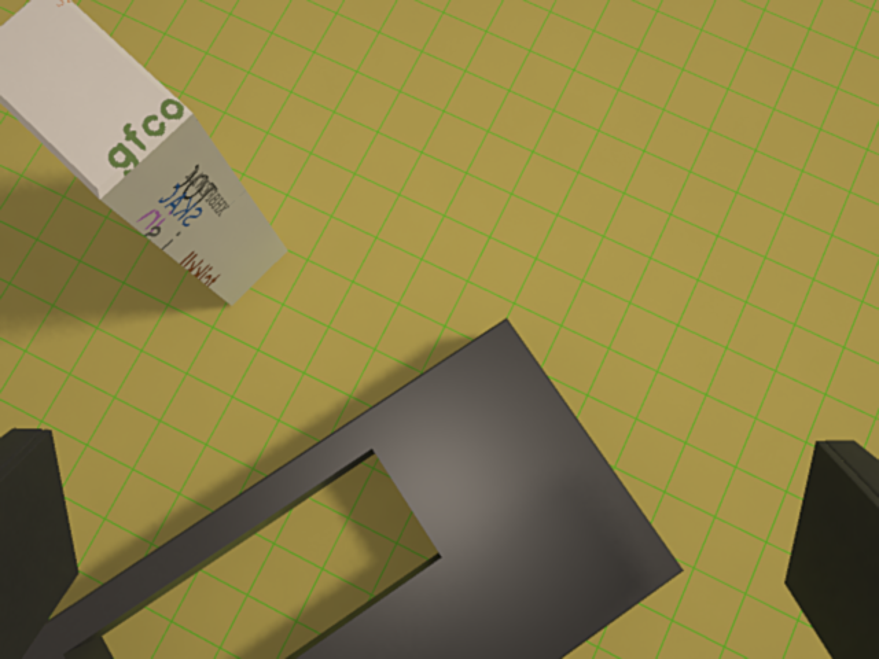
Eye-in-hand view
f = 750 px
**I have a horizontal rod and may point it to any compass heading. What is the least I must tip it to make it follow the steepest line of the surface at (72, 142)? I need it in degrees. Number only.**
0

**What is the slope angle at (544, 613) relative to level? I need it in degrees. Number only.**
0

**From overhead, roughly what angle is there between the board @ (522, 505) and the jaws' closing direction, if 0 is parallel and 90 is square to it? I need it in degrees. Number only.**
34

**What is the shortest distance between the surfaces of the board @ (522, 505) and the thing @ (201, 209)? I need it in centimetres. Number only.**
3.5

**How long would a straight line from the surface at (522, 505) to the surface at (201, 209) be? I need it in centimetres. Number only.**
7.4

